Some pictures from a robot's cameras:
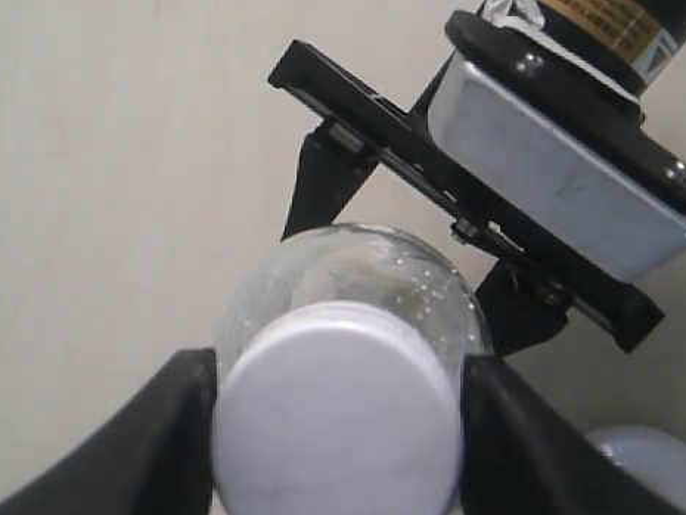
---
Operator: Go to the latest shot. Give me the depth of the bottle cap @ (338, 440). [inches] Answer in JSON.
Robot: {"answer_in": 4.2}
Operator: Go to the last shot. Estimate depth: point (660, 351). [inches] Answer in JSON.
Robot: {"answer_in": 11.5}
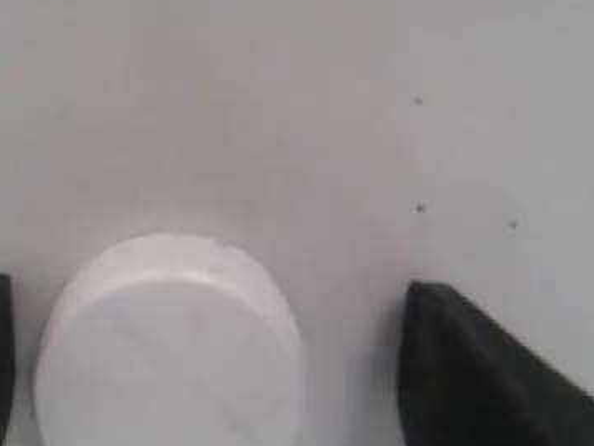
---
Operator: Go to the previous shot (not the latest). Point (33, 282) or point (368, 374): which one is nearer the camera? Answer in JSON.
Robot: {"answer": "point (368, 374)"}
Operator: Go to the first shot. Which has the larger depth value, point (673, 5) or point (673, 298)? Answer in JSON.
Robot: {"answer": "point (673, 298)"}
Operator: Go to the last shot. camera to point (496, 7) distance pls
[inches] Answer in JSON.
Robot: {"answer_in": 4.5}
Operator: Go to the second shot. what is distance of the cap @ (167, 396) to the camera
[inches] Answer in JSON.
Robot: {"answer_in": 4.4}
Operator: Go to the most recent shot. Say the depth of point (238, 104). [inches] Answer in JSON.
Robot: {"answer_in": 4.5}
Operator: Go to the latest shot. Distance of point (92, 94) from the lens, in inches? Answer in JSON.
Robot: {"answer_in": 4.4}
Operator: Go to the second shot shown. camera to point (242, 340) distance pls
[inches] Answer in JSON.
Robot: {"answer_in": 4.4}
